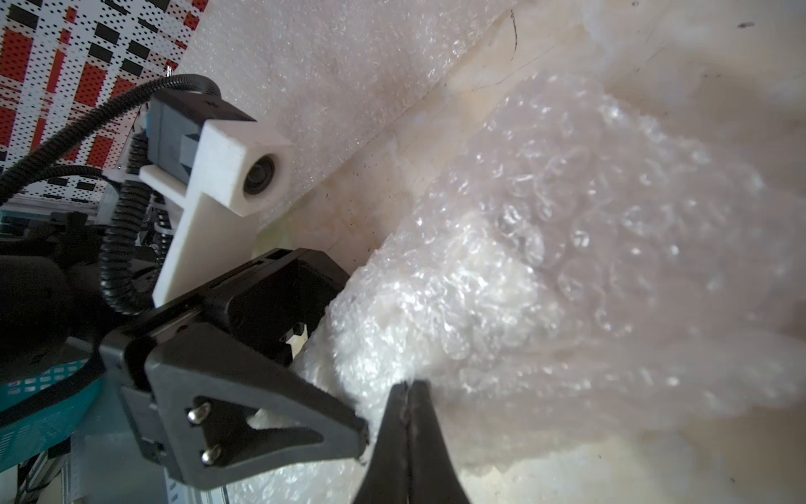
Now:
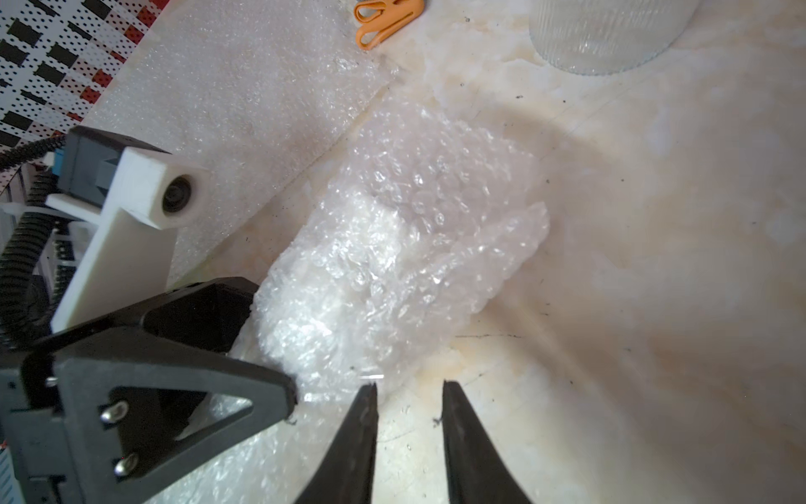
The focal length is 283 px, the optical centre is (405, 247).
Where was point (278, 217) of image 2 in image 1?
[360, 176]
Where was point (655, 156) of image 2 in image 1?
out of view
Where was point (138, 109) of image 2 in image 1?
[229, 38]
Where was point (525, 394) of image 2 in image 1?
[650, 465]
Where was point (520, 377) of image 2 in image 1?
[647, 444]
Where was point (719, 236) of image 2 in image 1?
out of view
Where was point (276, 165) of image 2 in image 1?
[360, 113]
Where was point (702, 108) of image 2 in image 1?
out of view
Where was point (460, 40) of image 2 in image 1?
out of view
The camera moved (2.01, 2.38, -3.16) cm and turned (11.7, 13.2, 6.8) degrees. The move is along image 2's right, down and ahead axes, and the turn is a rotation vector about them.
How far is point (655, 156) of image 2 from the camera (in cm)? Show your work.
Same point in image 1: out of view, so can't triangulate
Depth ~ 15.3 cm
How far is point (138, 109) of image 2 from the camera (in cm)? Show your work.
Same point in image 1: (229, 38)
Lens distortion: small, but non-square pixels can throw off triangulation
Depth ~ 34.0 cm
